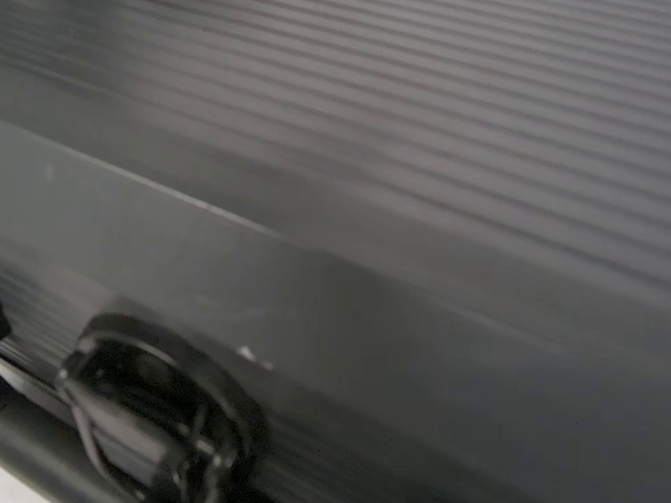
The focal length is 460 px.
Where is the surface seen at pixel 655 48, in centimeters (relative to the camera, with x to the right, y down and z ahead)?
(4.6, -2.9, 8.9)

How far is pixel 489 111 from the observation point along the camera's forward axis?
75 millimetres

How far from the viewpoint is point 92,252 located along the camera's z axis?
0.060 meters

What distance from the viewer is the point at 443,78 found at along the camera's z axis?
7.7 centimetres

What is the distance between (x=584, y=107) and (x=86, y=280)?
75mm

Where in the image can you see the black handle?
(43,448)

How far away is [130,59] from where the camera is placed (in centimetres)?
7.0

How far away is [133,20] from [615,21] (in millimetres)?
81

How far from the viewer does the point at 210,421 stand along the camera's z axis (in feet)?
0.225

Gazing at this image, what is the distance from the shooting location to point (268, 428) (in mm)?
71

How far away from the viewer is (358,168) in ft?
0.215

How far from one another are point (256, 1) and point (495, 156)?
0.159 ft

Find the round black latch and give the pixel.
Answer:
[165, 399]

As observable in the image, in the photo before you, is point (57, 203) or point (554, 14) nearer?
point (57, 203)

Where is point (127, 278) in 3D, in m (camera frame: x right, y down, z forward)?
(-0.030, 0.004, 0.060)

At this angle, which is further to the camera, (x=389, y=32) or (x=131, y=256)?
(x=389, y=32)

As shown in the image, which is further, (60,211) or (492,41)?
(492,41)

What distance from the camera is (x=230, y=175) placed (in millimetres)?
61
